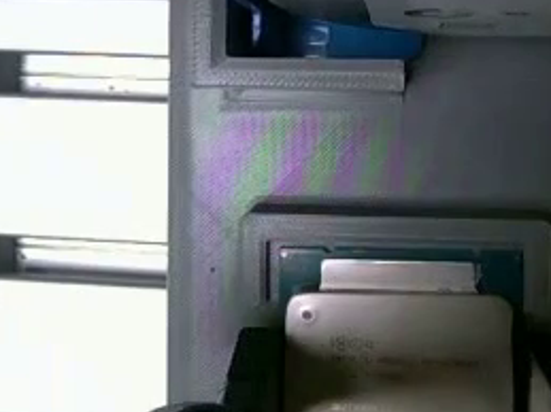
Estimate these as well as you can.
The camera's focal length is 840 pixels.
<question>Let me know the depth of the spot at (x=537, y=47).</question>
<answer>Somewhere near 0.156 meters.</answer>
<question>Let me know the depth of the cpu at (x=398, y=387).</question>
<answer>Somewhere near 0.151 meters.</answer>
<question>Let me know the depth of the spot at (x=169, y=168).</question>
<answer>Somewhere near 0.171 meters.</answer>
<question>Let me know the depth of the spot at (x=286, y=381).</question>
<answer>Somewhere near 0.155 meters.</answer>
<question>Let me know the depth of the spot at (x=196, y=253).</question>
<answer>Somewhere near 0.171 meters.</answer>
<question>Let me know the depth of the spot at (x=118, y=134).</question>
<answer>Somewhere near 0.180 meters.</answer>
